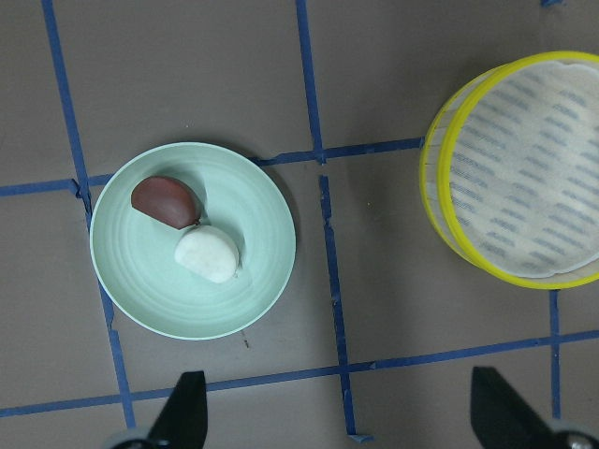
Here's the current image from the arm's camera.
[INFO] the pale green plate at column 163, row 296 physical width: 20.1 cm
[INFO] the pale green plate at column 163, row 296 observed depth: 45.7 cm
